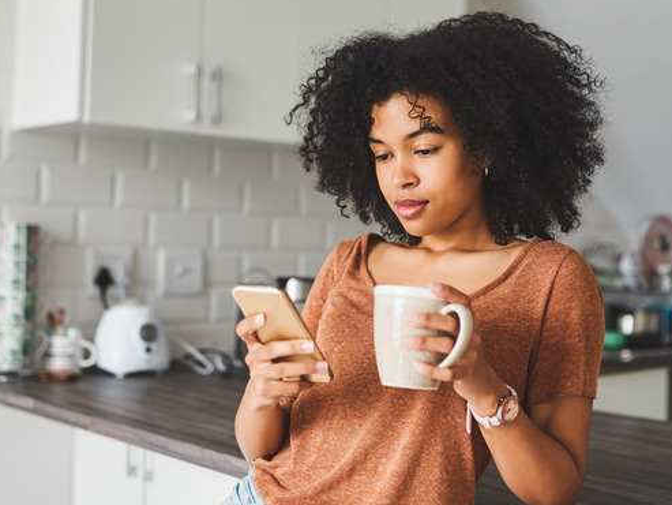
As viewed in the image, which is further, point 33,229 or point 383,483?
point 33,229

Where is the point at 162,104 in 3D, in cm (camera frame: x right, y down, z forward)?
(-39, -34, 231)

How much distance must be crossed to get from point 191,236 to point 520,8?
1268mm

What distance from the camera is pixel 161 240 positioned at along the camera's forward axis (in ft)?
8.81

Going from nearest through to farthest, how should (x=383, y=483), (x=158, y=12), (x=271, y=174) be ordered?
(x=383, y=483) → (x=158, y=12) → (x=271, y=174)

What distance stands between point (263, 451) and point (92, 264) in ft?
4.65

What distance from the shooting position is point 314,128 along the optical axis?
1407mm

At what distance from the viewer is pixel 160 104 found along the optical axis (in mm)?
2309

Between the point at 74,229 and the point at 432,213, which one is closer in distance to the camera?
the point at 432,213

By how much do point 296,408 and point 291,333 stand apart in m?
0.17

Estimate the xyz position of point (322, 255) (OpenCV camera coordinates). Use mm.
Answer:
(-41, 10, 3048)

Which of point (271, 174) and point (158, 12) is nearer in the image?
point (158, 12)

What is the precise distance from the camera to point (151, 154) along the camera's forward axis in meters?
2.65

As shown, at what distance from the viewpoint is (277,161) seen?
2.91 meters

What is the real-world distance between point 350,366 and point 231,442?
1.71 ft

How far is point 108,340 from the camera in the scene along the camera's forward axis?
2459mm

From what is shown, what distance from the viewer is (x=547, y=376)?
115 cm

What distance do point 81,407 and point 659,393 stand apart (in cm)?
186

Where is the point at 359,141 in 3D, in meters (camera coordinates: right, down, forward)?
(0.03, -0.15, 1.35)

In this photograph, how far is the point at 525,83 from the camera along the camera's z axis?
47.6 inches

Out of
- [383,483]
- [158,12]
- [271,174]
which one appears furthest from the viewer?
[271,174]

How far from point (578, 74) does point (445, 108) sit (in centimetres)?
20

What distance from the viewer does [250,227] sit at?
2.87m
